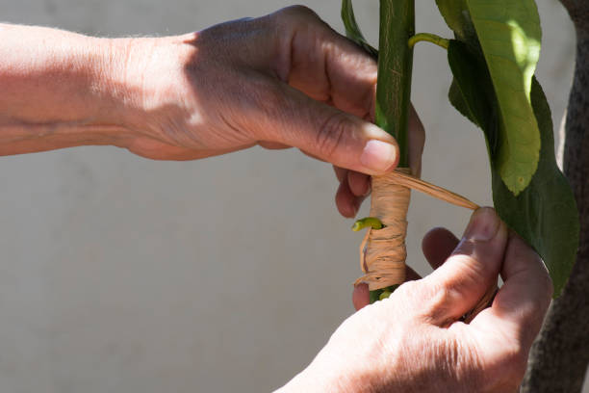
From one end to the other, the green leaf @ (544, 187) is roughly 12.0 centimeters.
